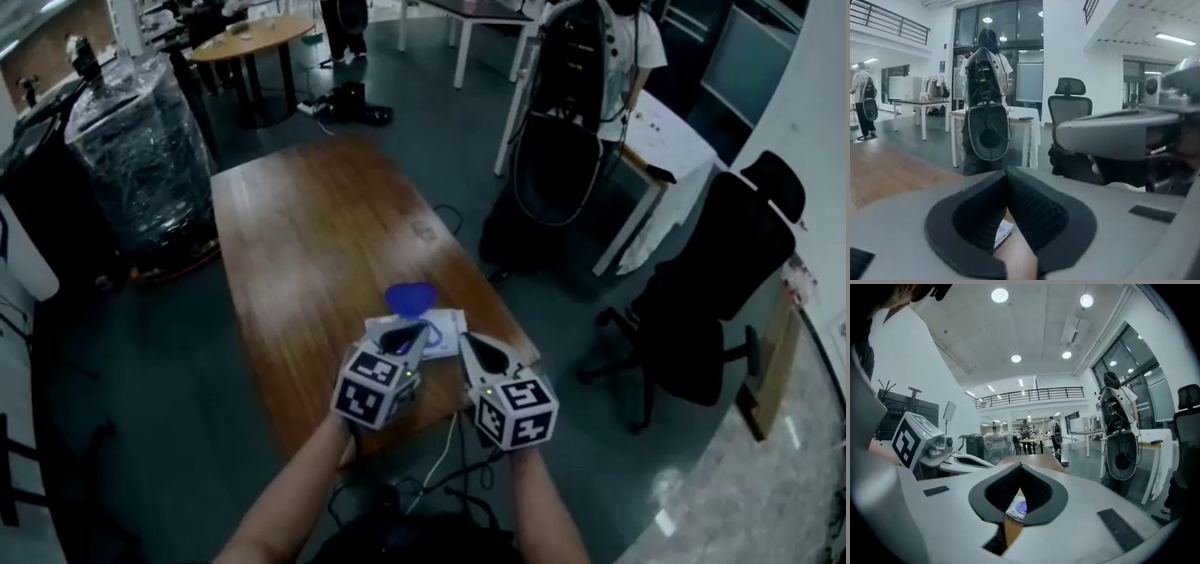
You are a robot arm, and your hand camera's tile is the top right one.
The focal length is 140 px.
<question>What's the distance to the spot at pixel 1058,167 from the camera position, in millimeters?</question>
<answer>Depth: 1177 mm.</answer>
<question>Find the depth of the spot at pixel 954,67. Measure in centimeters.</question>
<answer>About 425.9 cm.</answer>
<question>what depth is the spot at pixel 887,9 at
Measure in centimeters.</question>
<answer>About 173.3 cm from the camera.</answer>
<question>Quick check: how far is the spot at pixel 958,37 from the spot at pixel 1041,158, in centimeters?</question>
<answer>It's about 513.7 cm.</answer>
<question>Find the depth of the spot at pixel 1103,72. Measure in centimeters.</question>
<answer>Maybe 358.1 cm.</answer>
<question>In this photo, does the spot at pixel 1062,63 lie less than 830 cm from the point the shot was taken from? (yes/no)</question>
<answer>yes</answer>
